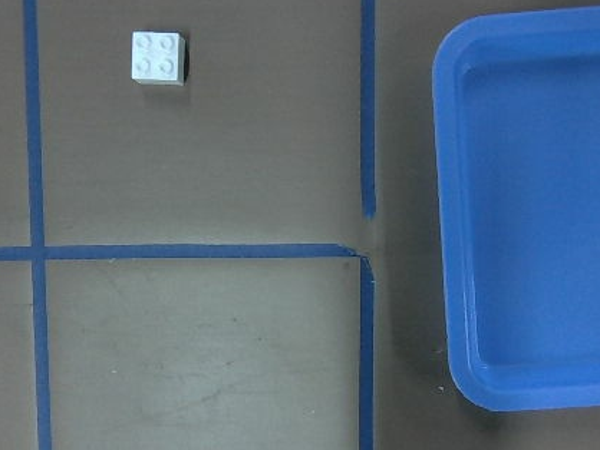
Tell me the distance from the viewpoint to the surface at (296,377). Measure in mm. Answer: 486 millimeters or so.
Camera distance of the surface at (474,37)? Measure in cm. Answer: Depth: 44 centimeters.
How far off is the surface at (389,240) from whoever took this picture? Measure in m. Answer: Estimated at 0.48 meters.
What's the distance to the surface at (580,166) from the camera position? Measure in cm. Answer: Somewhere near 47 centimeters.
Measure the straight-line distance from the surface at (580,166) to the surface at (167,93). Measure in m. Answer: Straight line: 0.30 meters.
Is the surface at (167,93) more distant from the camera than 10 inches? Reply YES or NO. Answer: YES
